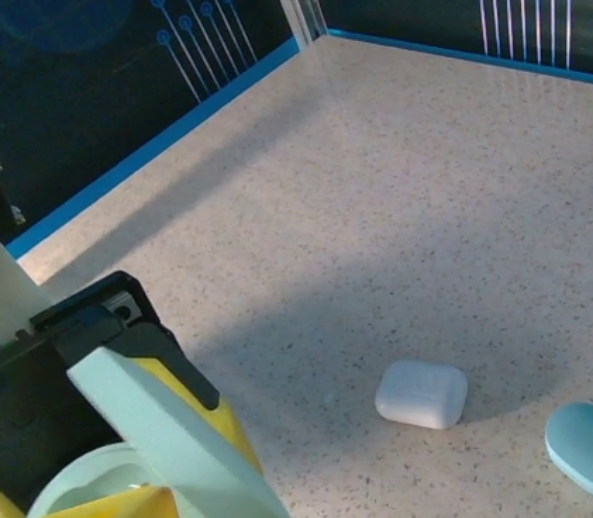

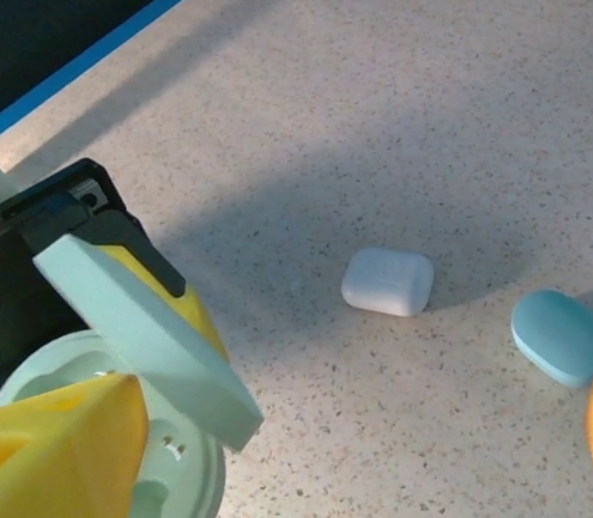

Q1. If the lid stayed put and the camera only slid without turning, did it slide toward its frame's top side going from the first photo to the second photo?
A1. no

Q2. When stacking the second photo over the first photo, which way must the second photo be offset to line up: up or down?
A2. down

